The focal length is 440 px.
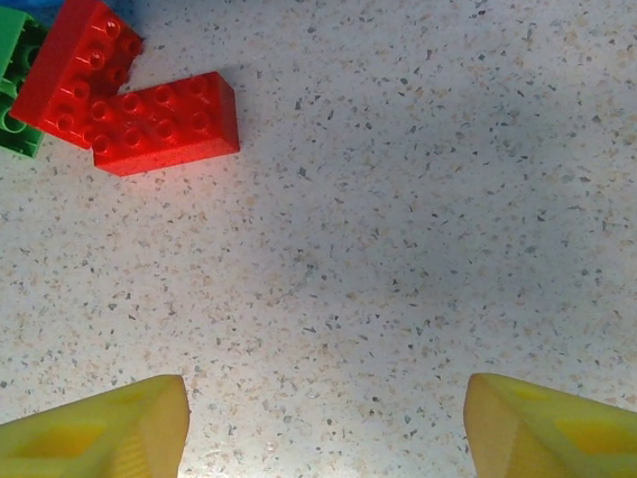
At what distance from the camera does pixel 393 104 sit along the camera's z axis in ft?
0.620

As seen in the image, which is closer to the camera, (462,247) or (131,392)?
(131,392)

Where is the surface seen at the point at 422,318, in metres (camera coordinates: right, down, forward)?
(0.042, 0.032, 0.176)

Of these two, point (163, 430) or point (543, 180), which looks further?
point (543, 180)

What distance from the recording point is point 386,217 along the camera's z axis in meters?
0.184

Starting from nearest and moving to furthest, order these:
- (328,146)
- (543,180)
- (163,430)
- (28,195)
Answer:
1. (163,430)
2. (543,180)
3. (328,146)
4. (28,195)

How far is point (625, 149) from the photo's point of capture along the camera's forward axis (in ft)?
0.548

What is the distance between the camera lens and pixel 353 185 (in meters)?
0.189

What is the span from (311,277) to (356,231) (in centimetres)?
2.7

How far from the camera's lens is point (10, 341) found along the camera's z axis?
0.715ft

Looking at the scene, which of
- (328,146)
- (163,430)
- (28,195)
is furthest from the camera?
(28,195)

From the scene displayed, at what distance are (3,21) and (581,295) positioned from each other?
0.278 m

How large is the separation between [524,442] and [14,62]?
0.831 feet

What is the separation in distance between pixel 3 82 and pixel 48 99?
0.037 m

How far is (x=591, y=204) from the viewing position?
6.59 inches

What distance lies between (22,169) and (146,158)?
0.086m

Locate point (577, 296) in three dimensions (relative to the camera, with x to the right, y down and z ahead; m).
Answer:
(0.098, 0.022, 0.165)

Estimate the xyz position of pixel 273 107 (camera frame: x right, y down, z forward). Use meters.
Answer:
(-0.021, -0.061, 0.201)

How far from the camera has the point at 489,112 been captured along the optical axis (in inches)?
7.08

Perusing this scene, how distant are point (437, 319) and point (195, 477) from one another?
0.124 meters

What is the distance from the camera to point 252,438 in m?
0.186

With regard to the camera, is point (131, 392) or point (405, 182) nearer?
point (131, 392)

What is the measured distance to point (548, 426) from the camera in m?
0.067
